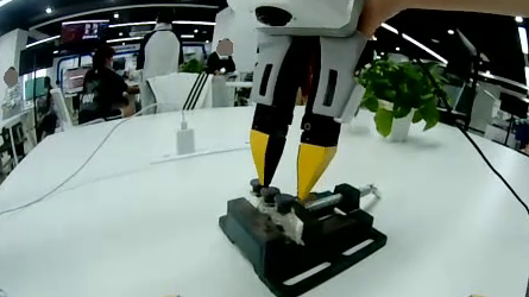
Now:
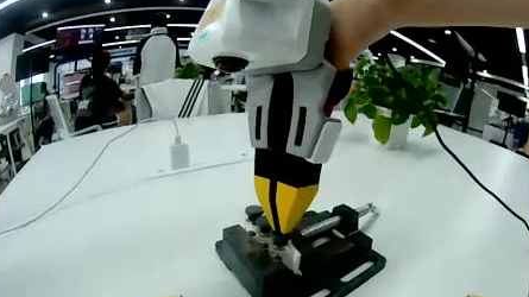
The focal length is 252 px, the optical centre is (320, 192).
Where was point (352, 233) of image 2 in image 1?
[353, 211]
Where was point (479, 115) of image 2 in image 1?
[481, 116]
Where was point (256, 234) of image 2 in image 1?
[260, 205]
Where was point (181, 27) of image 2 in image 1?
[185, 25]
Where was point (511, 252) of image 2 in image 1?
[511, 238]
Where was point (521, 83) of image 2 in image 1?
[523, 84]
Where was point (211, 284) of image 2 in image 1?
[212, 259]
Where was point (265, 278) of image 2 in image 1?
[268, 244]
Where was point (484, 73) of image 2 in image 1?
[487, 73]
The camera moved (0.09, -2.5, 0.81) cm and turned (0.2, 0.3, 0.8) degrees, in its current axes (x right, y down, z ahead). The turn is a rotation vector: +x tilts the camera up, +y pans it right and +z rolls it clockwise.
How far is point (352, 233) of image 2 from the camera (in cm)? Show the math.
Same point in image 1: (353, 211)
Lens distortion: small
Corrected for the turn = (353, 211) rotated by (-0.2, -0.3, -0.8) degrees = (352, 211)
Parallax in y = 211 - 233 = -22 px
Pixels from centre = 211 - 192 = 19 px
Depth = (focal length · move down - pixels from centre · move ahead) / parallax = (252 · (-2.5) - 19 · 0.81) / (-22) = (-630 - 15.39) / (-22) = -645.39 / (-22) = 29.3 cm
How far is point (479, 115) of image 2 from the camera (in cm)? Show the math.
Same point in image 1: (481, 116)
Lens distortion: too large to triangulate
Estimated depth ≈ 421.2 cm
